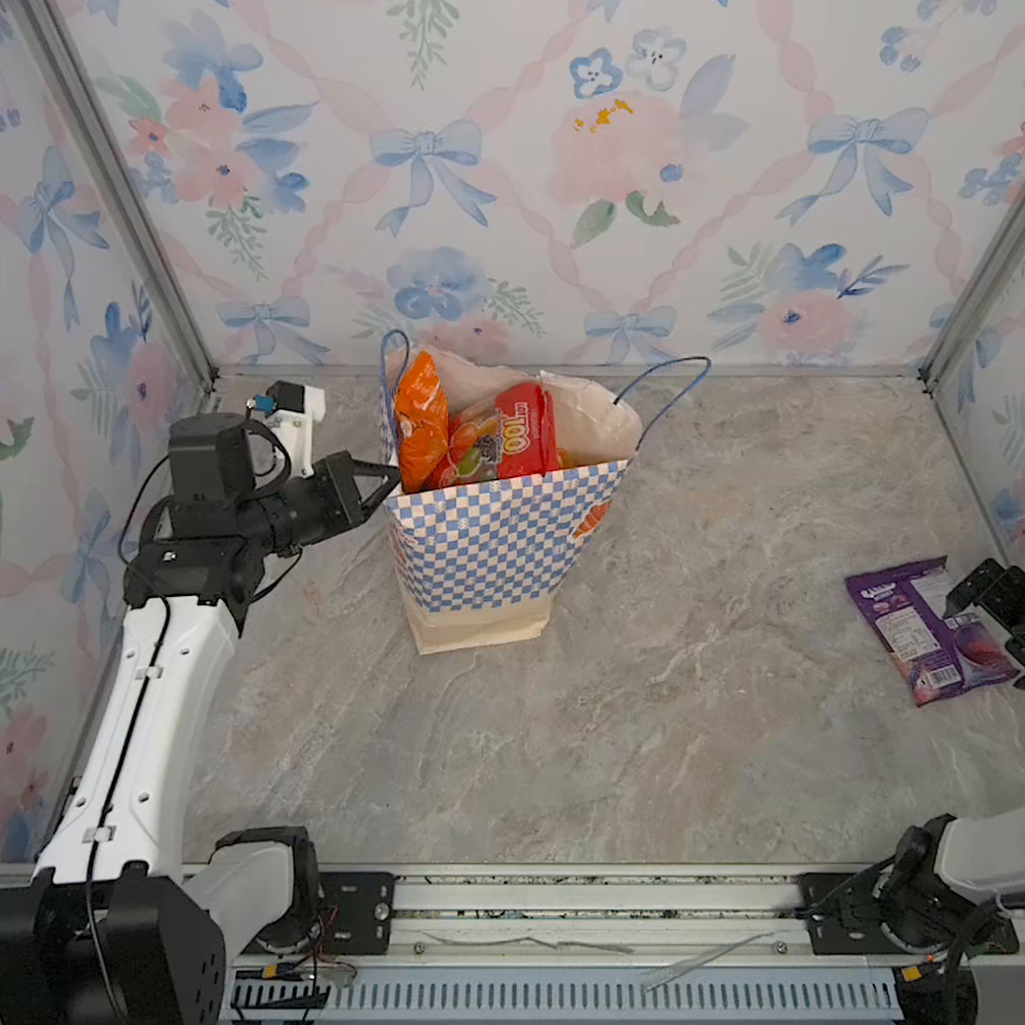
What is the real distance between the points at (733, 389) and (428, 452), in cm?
59.7
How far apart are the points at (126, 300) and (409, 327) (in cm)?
39.7
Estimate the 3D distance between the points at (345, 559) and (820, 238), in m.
0.795
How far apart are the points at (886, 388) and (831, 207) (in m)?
0.330
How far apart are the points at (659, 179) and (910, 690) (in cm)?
70.9
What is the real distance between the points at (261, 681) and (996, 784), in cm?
83.9
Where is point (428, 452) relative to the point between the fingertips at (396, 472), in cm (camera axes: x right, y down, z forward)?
2.5, -2.0, 5.0
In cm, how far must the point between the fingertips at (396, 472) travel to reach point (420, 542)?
7.3
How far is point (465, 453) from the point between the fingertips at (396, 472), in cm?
11.6
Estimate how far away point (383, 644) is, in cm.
93.7
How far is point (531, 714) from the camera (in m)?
0.886
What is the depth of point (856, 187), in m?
1.026
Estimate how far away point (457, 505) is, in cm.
76.5
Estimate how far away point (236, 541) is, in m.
0.561
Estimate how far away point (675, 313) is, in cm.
119.5
